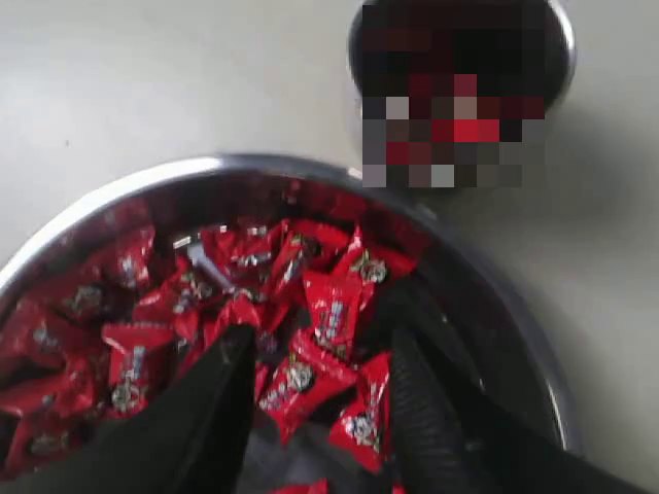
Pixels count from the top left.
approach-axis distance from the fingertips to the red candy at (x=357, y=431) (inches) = 1.9
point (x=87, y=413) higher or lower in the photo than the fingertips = lower
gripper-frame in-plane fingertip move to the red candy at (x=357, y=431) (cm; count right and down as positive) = [+1.2, +6.5]
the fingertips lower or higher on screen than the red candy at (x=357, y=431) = higher
